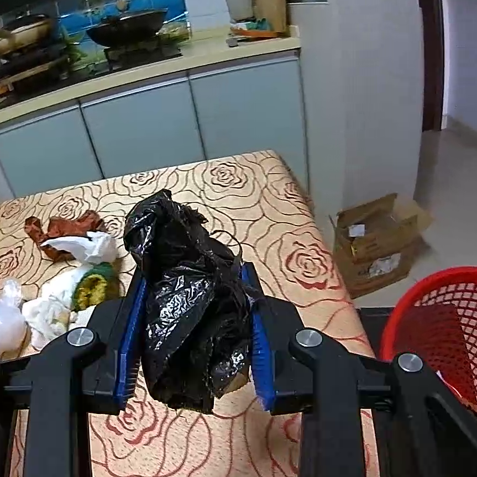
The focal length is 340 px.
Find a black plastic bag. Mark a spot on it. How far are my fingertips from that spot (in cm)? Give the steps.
Where the fingertips would meet: pixel (197, 285), depth ≈ 12.9 cm
Black plastic bag: pixel (196, 346), depth ≈ 8.9 cm
Forward = object depth - fingertip depth = 8.9 - 12.9 = -4.0 cm
Right of the fingertips ≈ -0.1 cm
Down from the fingertips ≈ 0.7 cm
Straight-line distance = sqrt(forward^2 + right^2 + down^2) = sqrt((-4.0)^2 + (-0.1)^2 + 0.7^2) = 4.1 cm
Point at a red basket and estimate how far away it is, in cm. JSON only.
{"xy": [460, 331], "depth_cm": 27.7}
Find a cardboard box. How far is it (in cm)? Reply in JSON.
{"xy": [377, 234], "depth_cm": 94.6}
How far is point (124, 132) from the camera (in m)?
1.090
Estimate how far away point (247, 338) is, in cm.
9.1
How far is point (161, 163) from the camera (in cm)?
115.9
